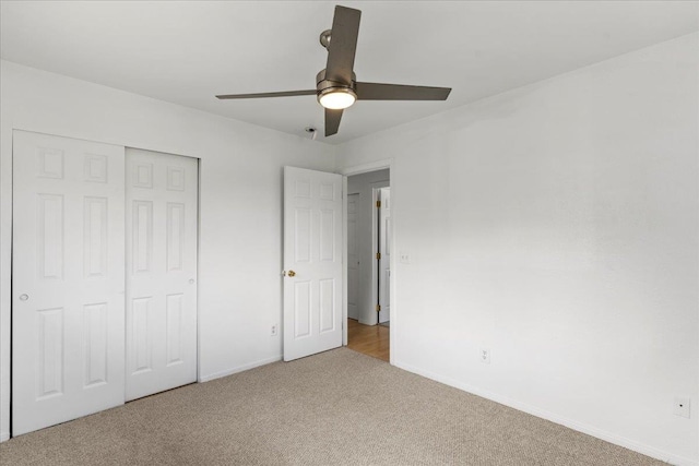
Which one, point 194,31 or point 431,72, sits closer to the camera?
point 194,31

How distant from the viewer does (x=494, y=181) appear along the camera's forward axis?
9.56 feet

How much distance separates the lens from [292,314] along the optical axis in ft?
12.5

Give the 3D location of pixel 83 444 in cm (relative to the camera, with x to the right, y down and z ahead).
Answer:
(-169, 135, 227)

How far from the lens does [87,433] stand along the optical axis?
7.84ft

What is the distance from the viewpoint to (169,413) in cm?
268

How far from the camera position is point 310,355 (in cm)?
396

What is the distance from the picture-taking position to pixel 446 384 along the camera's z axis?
126 inches

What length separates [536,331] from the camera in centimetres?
265

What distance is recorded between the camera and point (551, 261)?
8.48 feet

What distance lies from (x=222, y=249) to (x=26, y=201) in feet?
4.71

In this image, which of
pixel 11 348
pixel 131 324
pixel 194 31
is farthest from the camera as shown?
pixel 131 324

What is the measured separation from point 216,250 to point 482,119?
8.70ft

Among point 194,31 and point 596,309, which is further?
point 596,309

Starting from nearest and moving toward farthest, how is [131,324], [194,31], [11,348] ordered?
[194,31] → [11,348] → [131,324]

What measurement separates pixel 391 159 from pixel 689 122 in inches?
89.4

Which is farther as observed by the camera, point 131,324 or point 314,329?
point 314,329

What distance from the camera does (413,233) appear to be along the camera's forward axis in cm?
352

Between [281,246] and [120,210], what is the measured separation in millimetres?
1550

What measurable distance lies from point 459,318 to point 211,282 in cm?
229

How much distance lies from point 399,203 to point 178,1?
248 cm

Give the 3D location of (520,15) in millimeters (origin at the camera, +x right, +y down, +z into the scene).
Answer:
(899, -1143, 1871)

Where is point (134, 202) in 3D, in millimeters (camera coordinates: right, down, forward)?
(-1762, -251, 2922)
